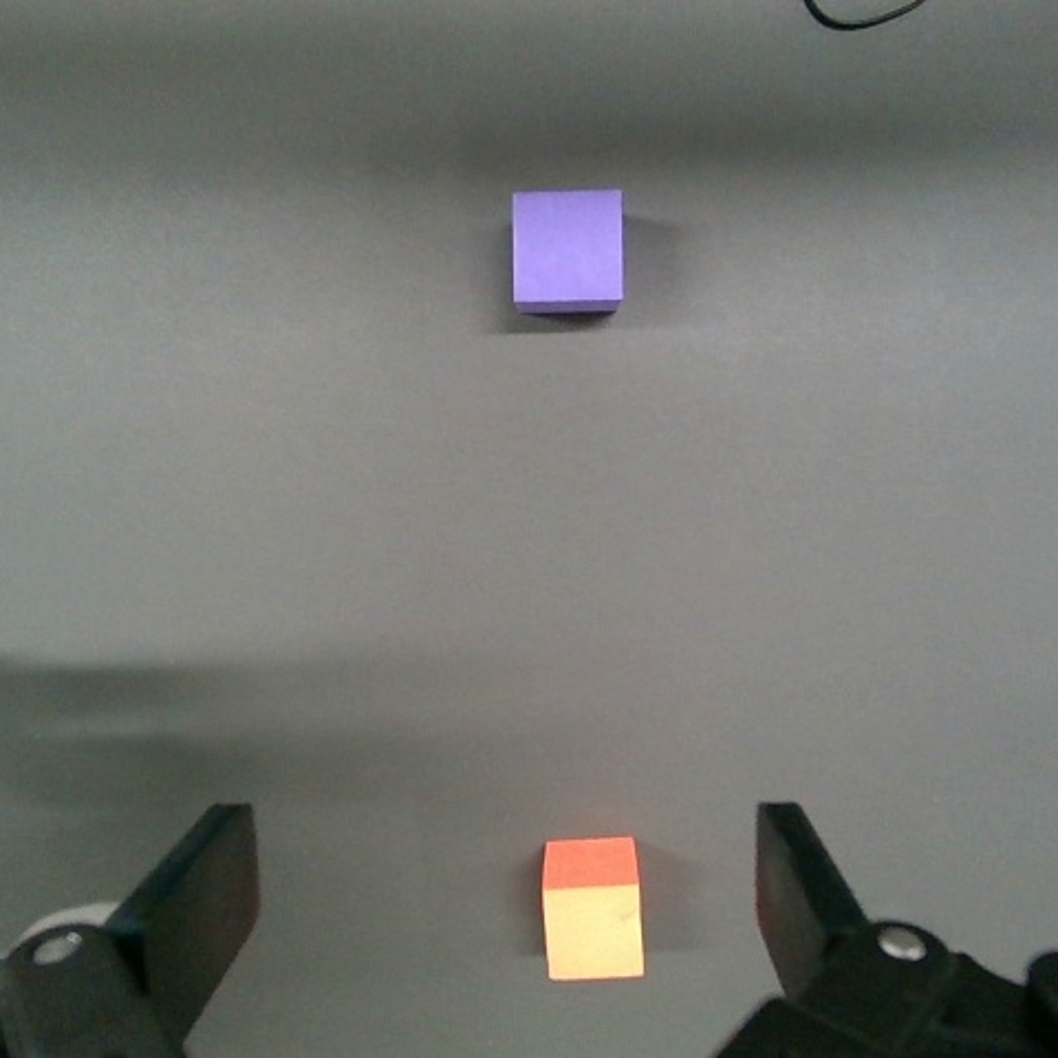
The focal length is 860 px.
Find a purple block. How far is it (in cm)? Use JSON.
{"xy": [567, 232], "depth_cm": 47.4}
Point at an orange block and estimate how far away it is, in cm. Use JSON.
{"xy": [591, 871], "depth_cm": 54.5}
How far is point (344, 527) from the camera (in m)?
0.559
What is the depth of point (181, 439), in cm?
55.4
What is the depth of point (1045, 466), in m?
0.537
